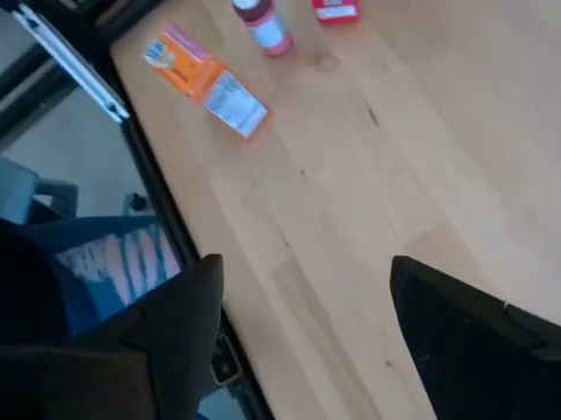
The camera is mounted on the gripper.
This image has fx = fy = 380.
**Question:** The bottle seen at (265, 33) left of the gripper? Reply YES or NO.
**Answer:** YES

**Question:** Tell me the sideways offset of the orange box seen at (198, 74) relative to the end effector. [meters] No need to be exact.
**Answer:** Around 0.07 m to the left.

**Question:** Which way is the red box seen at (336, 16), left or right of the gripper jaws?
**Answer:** Right, no doubt.

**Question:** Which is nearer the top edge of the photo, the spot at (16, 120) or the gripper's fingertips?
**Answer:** The spot at (16, 120) is nearer the top of the photo than the gripper's fingertips.

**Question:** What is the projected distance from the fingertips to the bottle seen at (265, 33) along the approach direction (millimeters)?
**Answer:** The bottle seen at (265, 33) is 319 mm ahead.

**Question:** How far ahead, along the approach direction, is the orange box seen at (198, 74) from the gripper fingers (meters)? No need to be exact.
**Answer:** Estimated 0.22 m.

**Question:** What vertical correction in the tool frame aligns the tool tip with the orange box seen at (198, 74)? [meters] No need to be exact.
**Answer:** You'd move 0.05 m up.

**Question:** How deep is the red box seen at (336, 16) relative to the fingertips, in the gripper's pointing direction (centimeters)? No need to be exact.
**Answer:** 33 cm or so.

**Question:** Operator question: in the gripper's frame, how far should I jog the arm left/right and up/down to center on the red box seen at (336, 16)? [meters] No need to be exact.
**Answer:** It's 0.05 m to the right and 0.10 m up.

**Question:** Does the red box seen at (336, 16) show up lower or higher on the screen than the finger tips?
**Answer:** The red box seen at (336, 16) is higher in the image.

